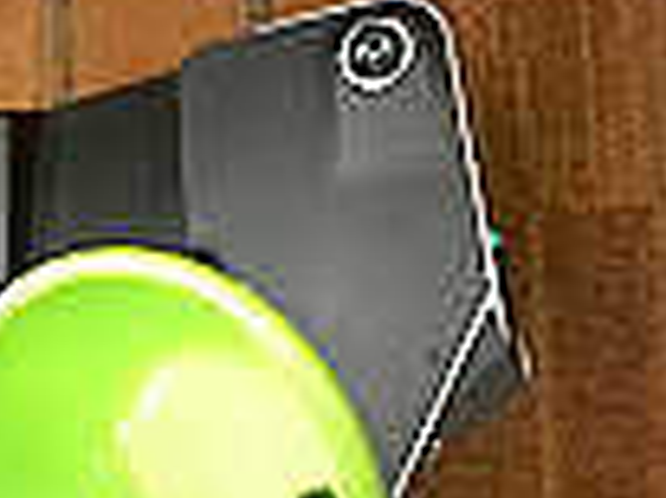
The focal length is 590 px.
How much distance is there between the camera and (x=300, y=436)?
160mm

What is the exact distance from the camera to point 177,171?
0.510m

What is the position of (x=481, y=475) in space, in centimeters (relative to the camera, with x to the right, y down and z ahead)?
(16.3, 25.2, 67.2)

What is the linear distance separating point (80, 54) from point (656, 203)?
764 millimetres

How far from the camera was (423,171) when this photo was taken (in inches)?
16.97

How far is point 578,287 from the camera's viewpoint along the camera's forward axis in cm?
66.9

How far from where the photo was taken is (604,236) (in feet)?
2.190

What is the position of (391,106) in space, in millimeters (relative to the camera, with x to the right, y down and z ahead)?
(41, -105, 443)

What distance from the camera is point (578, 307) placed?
26.27 inches

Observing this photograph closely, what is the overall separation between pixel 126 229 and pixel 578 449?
1.717 feet

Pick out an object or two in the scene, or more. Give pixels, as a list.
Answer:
- glossy lime-green bowl [145, 417]

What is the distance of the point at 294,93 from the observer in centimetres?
46.2

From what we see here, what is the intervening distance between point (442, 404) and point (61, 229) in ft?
1.243

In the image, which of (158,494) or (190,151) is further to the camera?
(190,151)

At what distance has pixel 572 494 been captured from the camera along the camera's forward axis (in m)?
0.656

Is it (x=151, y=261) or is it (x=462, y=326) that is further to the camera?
(x=462, y=326)

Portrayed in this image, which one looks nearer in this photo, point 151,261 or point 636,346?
point 151,261

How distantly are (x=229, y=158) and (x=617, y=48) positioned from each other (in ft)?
1.521
